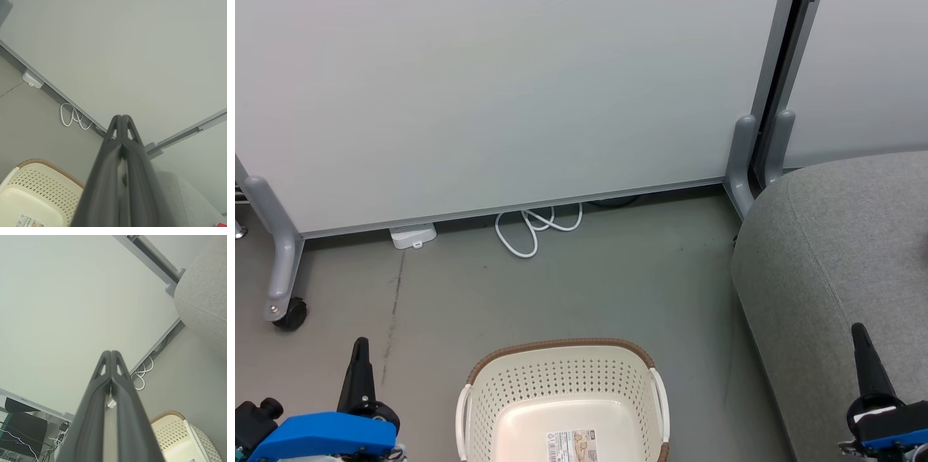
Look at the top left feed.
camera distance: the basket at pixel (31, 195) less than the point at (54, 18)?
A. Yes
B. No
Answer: A.
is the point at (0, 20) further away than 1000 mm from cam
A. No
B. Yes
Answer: A.
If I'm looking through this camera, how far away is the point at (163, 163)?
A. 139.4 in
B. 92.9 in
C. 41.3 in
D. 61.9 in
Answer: C.
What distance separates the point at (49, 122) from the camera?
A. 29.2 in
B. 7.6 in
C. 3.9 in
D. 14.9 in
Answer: A.
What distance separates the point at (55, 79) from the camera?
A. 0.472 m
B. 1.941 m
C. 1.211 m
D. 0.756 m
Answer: D.
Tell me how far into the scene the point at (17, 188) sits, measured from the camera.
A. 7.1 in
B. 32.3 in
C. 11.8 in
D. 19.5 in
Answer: D.
